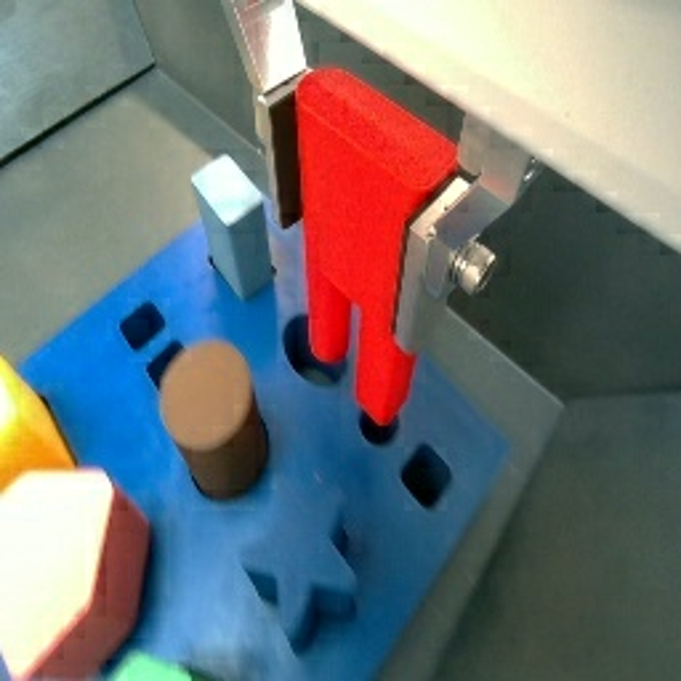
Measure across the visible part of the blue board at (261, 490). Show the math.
True size ≈ 22.9 cm
Edges: (87, 312), (400, 631)
Size in the image = √((400 - 87)² + (631 - 312)²) = 447 px
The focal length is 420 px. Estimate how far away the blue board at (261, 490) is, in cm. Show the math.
Distance from the camera = focal length · true size / size in the image = 420 · 22.9 / 447 = 21.5 cm
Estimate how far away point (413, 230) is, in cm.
10.5
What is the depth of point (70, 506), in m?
0.159
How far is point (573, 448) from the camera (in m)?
0.254
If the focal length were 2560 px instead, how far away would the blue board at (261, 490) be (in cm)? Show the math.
Distance from the camera = focal length · true size / size in the image = 2560 · 22.9 / 447 = 131.1 cm
